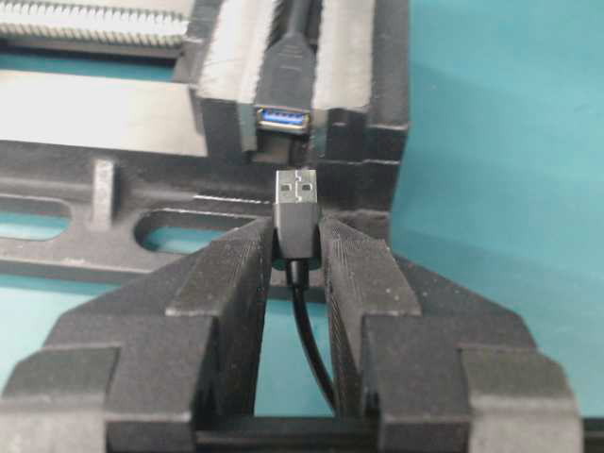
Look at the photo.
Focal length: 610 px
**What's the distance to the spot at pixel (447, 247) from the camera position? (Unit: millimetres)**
232 mm

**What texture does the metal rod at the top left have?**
It has ridges running around it, like a screw thread.

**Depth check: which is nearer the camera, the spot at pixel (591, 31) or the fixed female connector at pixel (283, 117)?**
the fixed female connector at pixel (283, 117)

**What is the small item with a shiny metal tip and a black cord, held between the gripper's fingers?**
A USB plug

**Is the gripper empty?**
No

